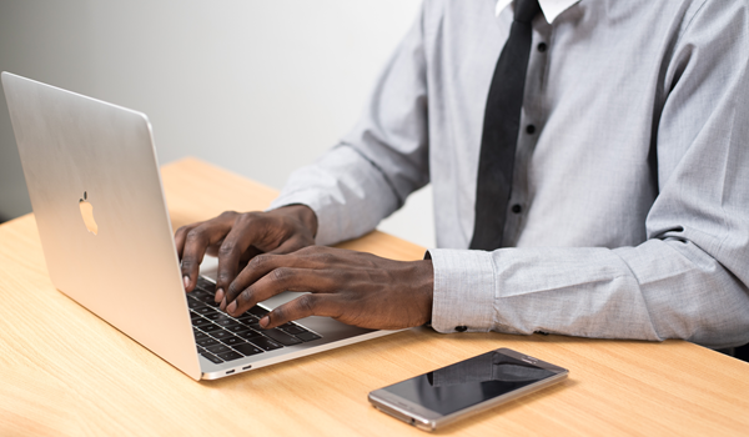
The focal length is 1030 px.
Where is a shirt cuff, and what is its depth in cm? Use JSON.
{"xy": [462, 290], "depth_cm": 85.7}
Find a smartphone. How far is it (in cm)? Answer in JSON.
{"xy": [465, 388], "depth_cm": 75.4}
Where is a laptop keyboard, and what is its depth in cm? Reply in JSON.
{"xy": [236, 330], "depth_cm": 83.3}
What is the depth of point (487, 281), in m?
0.866
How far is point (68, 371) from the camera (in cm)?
78.9
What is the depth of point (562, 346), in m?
0.844
